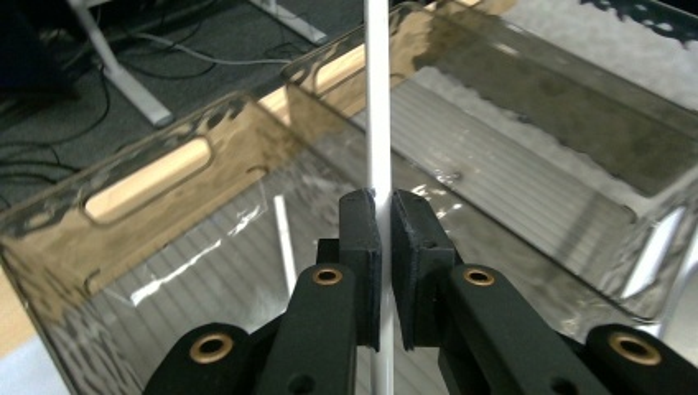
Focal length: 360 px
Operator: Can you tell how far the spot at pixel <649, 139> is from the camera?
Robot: 26.6 cm
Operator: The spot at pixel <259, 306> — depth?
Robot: 23.3 cm
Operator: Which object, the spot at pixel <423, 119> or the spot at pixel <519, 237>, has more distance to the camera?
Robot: The spot at pixel <423, 119>
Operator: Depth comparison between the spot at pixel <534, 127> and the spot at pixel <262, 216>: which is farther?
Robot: The spot at pixel <534, 127>
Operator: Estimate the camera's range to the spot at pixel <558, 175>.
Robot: 30.8 cm
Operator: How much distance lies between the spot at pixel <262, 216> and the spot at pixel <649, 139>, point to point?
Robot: 29.7 cm
